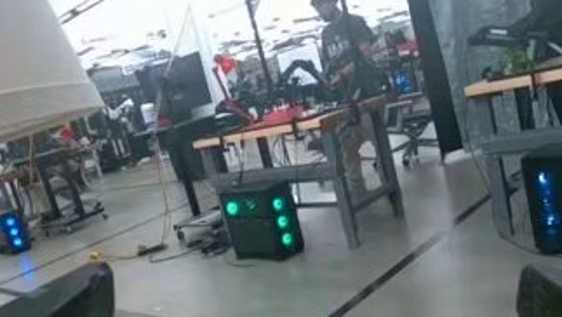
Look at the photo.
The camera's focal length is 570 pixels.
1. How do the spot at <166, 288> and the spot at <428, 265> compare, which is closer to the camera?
The spot at <428, 265> is nearer the lens.
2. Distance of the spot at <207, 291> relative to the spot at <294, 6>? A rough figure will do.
roughly 9 feet
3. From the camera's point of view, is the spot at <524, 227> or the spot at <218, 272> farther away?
The farther one is the spot at <218, 272>.
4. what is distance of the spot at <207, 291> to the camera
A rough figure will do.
About 11 feet from the camera.
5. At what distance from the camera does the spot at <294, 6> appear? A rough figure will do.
About 16 feet.
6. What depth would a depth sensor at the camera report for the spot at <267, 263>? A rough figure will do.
12 feet or so.
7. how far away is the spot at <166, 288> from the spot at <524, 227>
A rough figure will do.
My estimate is 7 feet.
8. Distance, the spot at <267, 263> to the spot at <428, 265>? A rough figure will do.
Around 4 feet, point to point.
